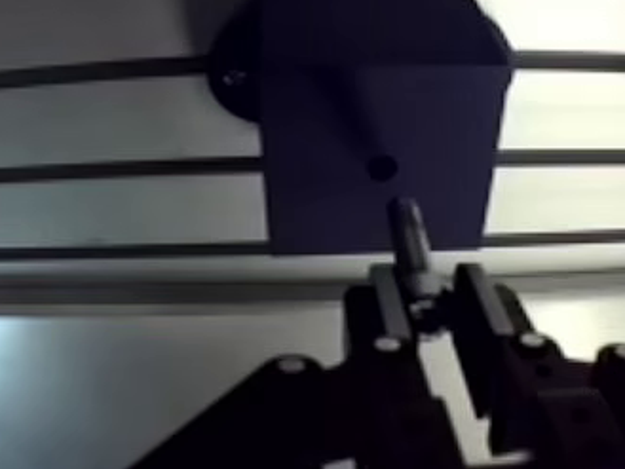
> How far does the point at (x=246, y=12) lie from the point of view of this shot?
0.262 m
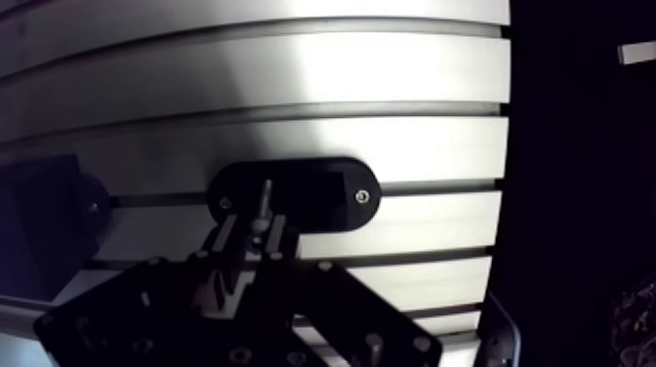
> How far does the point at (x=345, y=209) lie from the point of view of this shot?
0.214 m
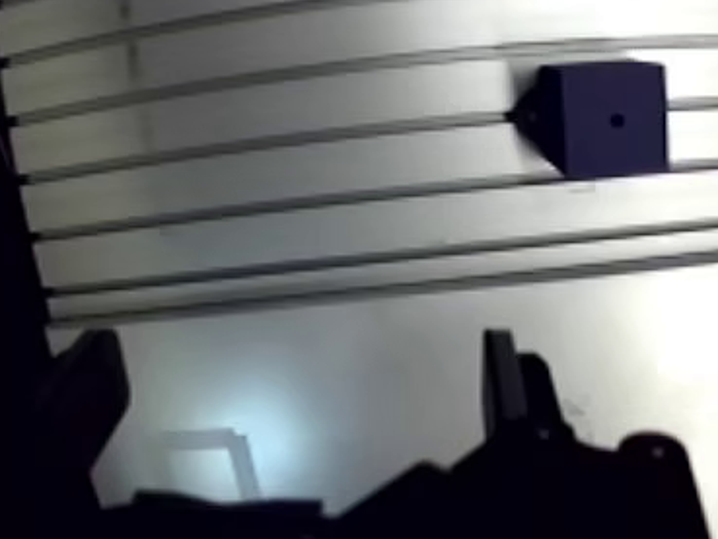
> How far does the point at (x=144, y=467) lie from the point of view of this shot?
0.645 m
